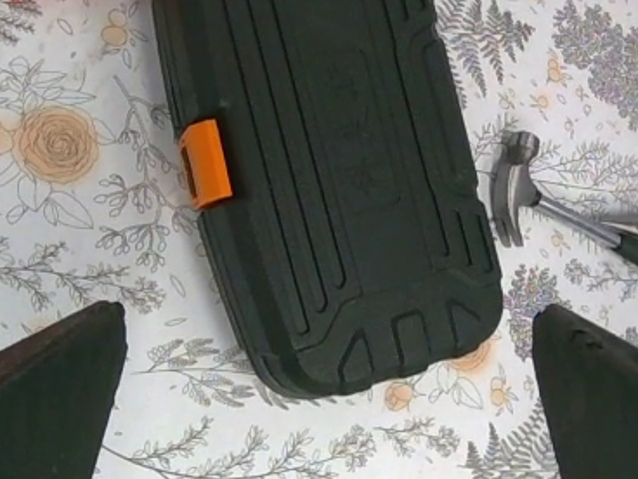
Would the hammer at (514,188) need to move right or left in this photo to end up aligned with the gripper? left
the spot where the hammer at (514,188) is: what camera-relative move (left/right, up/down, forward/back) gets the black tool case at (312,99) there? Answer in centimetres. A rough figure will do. 12 centimetres to the right; 3 centimetres down; 11 centimetres forward
